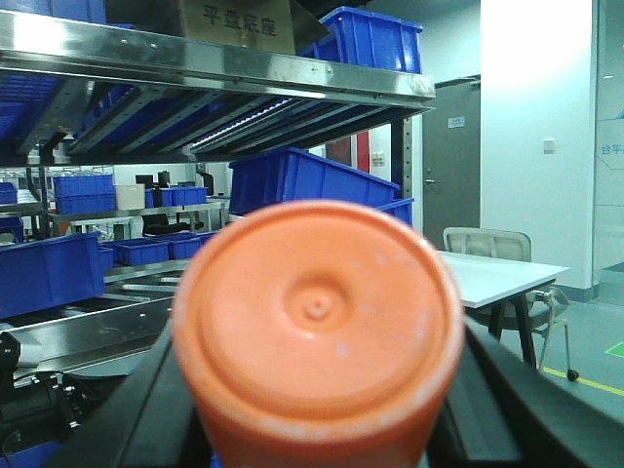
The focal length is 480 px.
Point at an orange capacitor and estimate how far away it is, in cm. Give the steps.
Position in the image: (319, 314)
Endpoints: (174, 334), (462, 334)
Size in the image = 462 - 174 = 288 px
Physical size ~ 4.7 cm
Distance from the camera = focal length * physical size / size in the image = 480 * 4.7 / 288 = 7.8 cm
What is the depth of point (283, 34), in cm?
118.7
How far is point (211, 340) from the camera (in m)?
0.08
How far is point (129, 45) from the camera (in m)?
0.85
